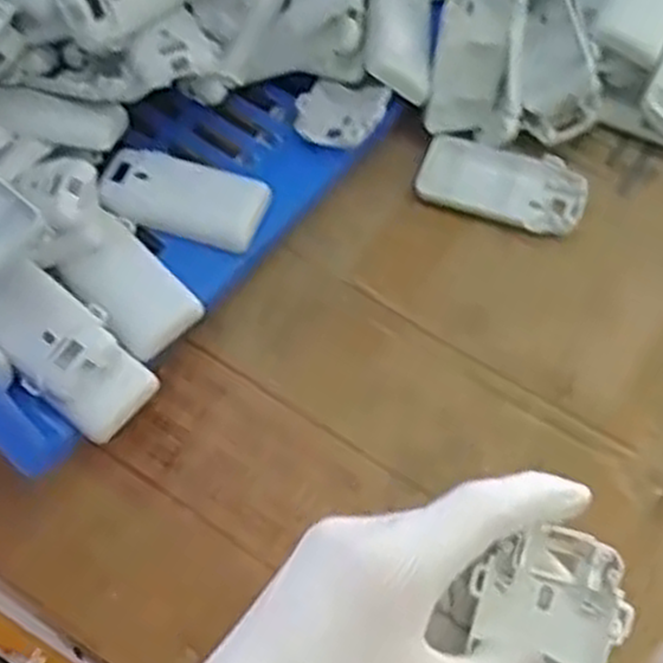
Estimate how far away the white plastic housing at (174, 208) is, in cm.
51.6
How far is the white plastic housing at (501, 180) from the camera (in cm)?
55.0
